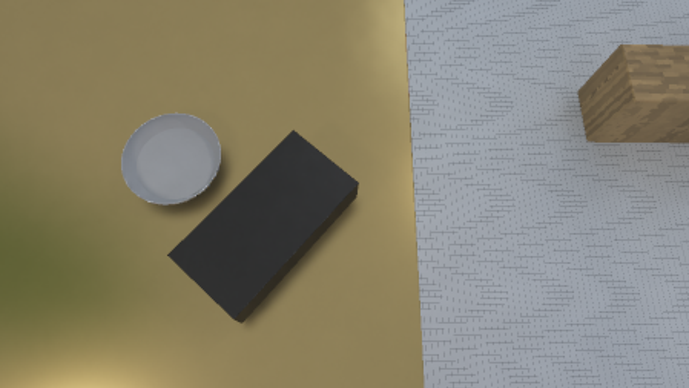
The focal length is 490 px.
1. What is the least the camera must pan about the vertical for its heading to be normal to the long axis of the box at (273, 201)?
Approx. 49°
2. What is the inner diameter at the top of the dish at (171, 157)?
Approx. 146 millimeters
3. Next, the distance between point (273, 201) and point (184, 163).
Approx. 177 millimeters
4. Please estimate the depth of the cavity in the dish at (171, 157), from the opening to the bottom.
Approx. 22 millimeters
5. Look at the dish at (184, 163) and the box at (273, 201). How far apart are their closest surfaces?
Approx. 46 millimeters
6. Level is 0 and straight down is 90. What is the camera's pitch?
Approx. 71°
